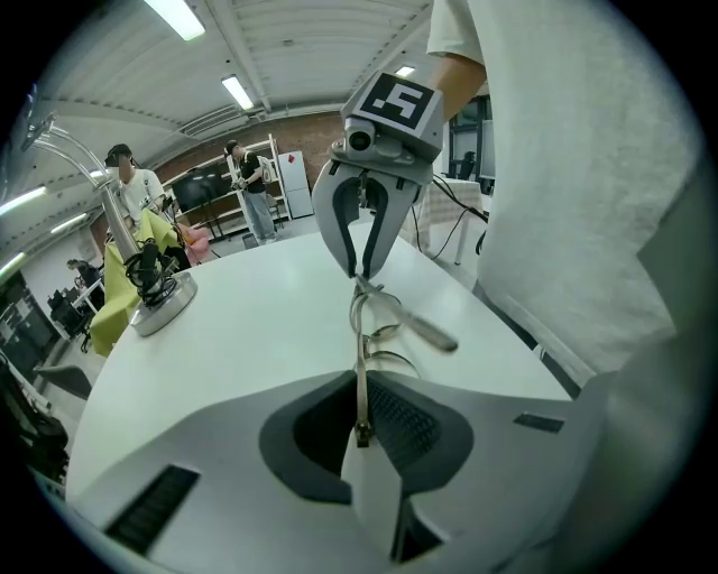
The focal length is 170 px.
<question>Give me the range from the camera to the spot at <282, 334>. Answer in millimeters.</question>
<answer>161 mm</answer>
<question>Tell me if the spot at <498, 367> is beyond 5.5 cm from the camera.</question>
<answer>yes</answer>
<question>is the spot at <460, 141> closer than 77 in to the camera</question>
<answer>no</answer>
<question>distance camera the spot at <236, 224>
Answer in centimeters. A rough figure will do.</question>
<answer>330 cm</answer>
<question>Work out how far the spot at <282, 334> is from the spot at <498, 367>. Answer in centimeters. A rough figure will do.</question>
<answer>20 cm</answer>
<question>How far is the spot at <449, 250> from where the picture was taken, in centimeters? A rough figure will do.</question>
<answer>181 cm</answer>
